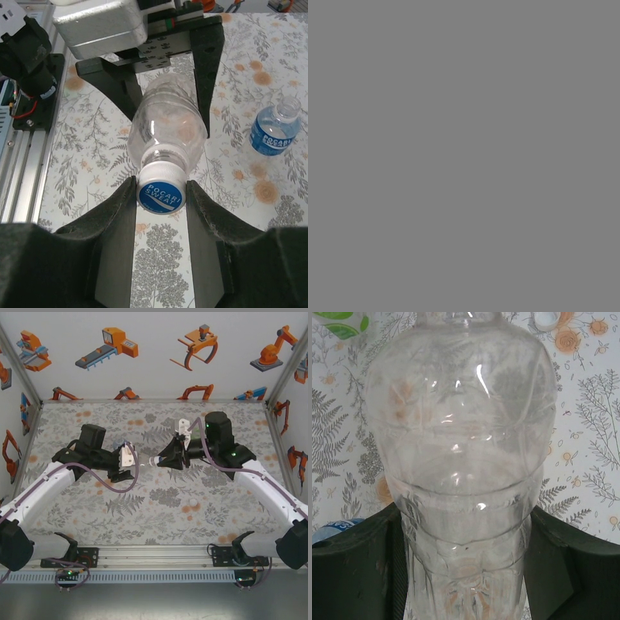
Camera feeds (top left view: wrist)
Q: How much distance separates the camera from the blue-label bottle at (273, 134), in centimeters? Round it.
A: The camera is 35 cm from the blue-label bottle at (273, 134).
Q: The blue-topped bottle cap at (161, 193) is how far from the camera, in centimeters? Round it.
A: Somewhere near 12 cm.
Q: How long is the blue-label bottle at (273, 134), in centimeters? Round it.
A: It's about 9 cm long.
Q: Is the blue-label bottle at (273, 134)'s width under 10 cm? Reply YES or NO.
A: YES
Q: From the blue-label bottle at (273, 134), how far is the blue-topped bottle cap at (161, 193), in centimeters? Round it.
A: They're about 28 cm apart.
